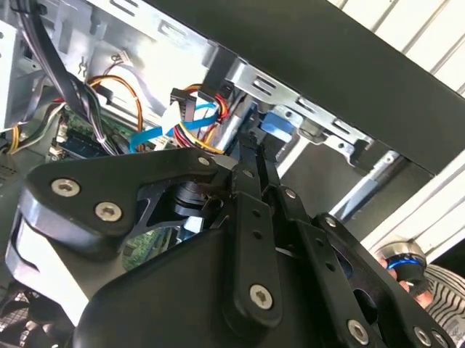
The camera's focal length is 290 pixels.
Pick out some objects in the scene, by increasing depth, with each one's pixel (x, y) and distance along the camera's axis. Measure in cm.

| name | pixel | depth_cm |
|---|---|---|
| black cable connector | [187, 102] | 16.4 |
| multicolored wire bundle | [184, 138] | 16.8 |
| black cable bundle | [77, 95] | 20.1 |
| multicolored wire bundle | [96, 80] | 28.7 |
| multicolored wire bundle | [16, 131] | 30.1 |
| green circuit board | [74, 122] | 31.8 |
| black cooling fan | [28, 318] | 33.1 |
| green circuit board | [138, 250] | 42.1 |

